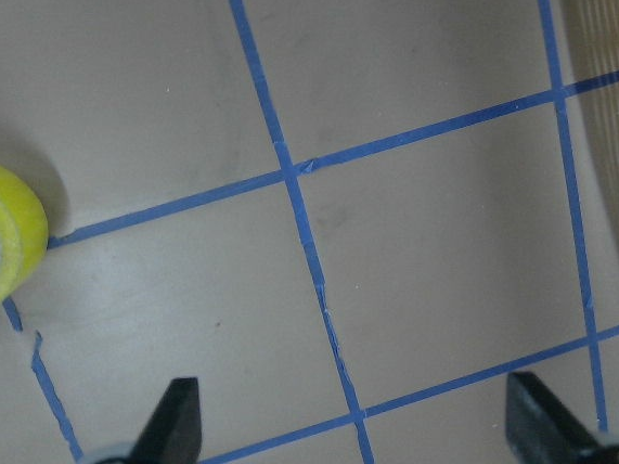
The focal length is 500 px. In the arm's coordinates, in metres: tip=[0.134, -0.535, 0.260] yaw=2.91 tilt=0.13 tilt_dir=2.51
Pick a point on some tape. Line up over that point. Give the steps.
Tape: at (0, 197)
Going straight down, the gripper lands at: (289, 223)
Error right in the picture: about -0.201 m
Error up in the picture: about 0.037 m
Picture right, in the arm's axes = (cos(yaw), sin(yaw)) = (cos(2.91), sin(2.91)) = (-0.973, 0.230)
Picture up, in the arm's axes = (-sin(yaw), cos(yaw)) = (-0.230, -0.973)
Move = error right * picture right + error up * picture up = -0.201 * (-0.973, 0.230) + 0.037 * (-0.230, -0.973) = (0.187, -0.082) m
Target = tip + move = (0.134, -0.535) + (0.187, -0.082) = (0.321, -0.617) m
Length of the move = sqrt(0.187^2 + (-0.082)^2) = 0.204 m
Lined up before the move (within 0.02 m)? 0.204 >= 0.02, so no
